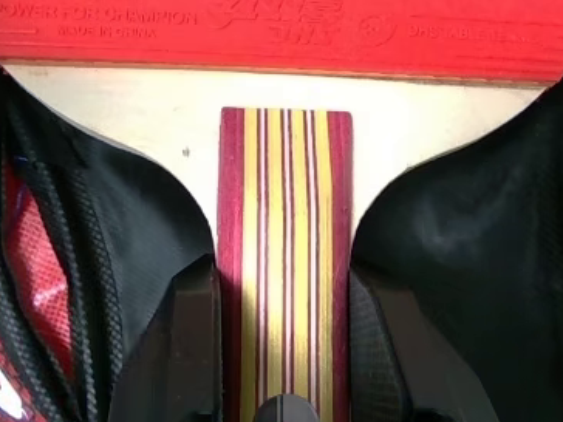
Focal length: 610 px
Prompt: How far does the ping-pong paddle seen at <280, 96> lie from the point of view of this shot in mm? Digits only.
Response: 130

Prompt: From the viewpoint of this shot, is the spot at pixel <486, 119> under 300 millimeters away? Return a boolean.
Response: True

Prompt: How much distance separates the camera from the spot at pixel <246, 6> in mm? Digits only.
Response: 126

